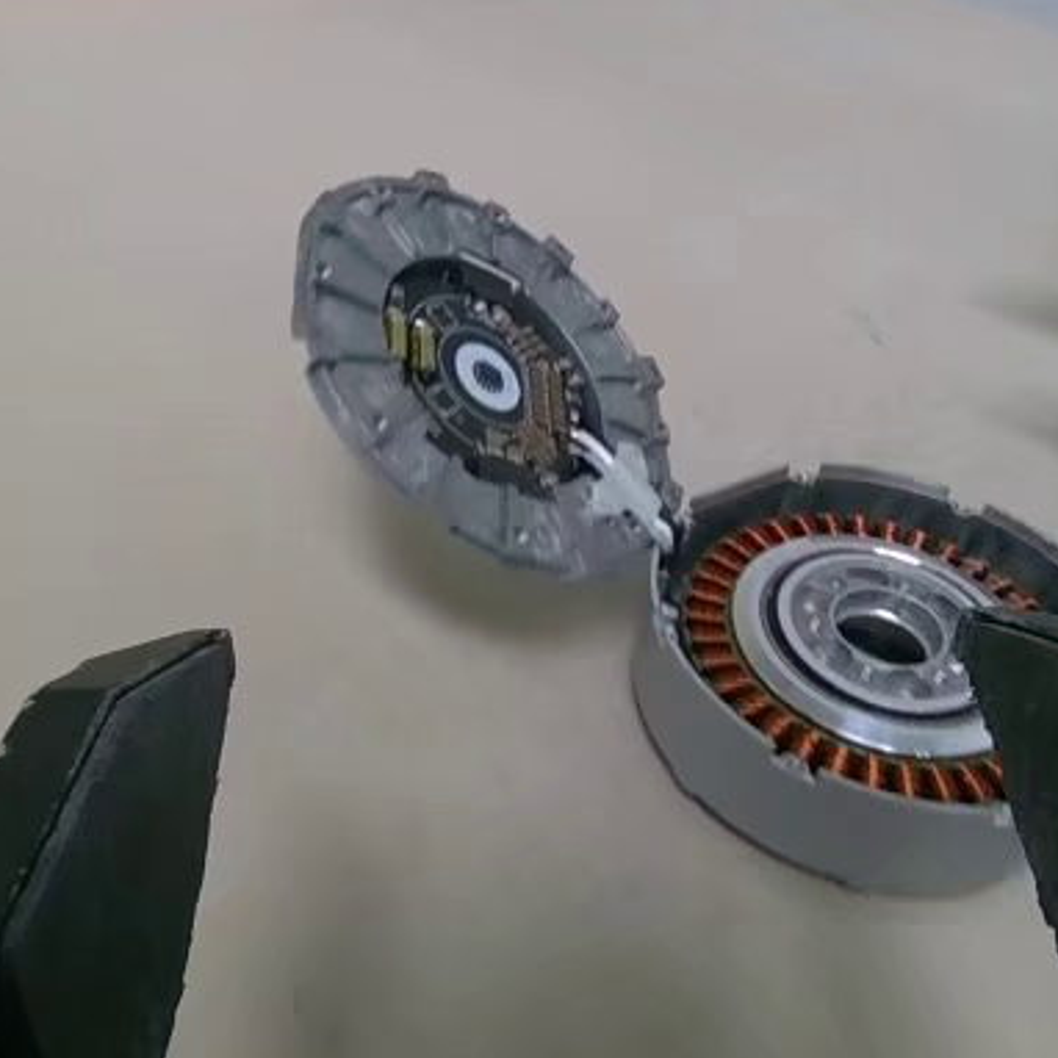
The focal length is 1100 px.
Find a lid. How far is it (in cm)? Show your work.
Location: (474, 372)
Edges: (315, 204), (654, 543)
Size in the image = √((654 - 315)² + (543 - 204)²) = 479 px
Actual size ≈ 8.6 cm
Distance = focal length × actual size / size in the image = 1100 × 8.6 / 479 = 19.7 cm
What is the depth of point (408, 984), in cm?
16.0
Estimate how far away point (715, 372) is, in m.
0.288
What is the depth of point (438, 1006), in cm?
15.8
